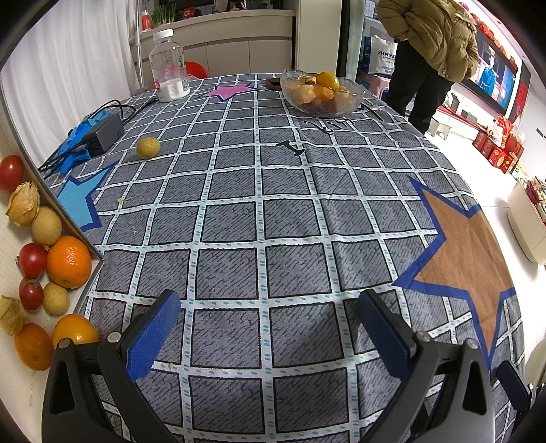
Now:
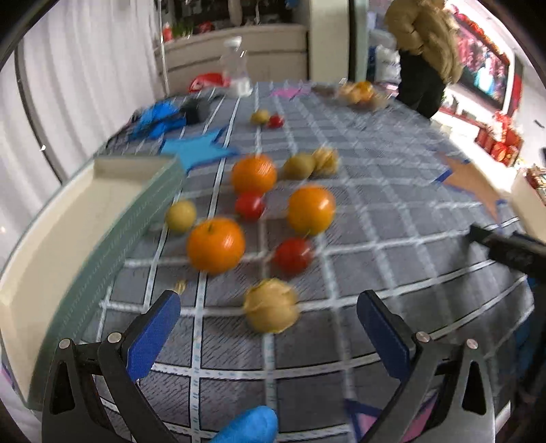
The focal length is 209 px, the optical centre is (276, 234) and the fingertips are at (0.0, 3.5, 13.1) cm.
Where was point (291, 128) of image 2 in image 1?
[180, 156]
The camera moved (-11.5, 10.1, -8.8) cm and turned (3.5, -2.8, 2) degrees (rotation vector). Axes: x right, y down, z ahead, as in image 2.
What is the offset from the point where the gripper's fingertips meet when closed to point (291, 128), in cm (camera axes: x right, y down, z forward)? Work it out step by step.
Match in image 1: (180, 156)
Lens distortion: too large to triangulate
Depth by eye: about 29.0 cm
Right of the camera: about 2.3 cm
Down from the camera: about -16.3 cm
Offset = (right, down, depth) - fingertips = (2.3, -16.3, 29.0) - (0.0, 3.5, 13.1) = (2.3, -19.8, 15.9) cm
Between the fingers? no
